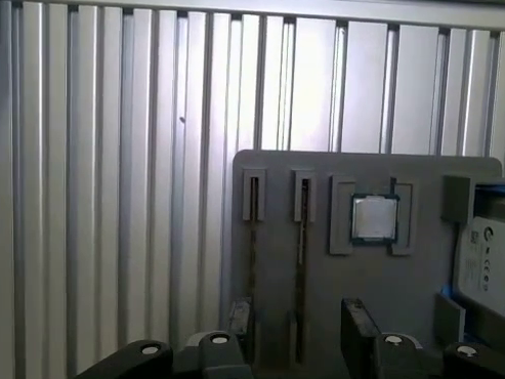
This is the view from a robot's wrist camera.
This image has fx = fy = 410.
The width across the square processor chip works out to 3.4 centimetres.
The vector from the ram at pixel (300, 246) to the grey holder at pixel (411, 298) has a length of 9.8 centimetres.
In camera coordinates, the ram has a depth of 30.2 centimetres.
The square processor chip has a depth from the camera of 29.6 centimetres.
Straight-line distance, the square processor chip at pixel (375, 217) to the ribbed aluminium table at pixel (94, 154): 21.4 centimetres.
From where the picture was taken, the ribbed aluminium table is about 30.3 centimetres away.
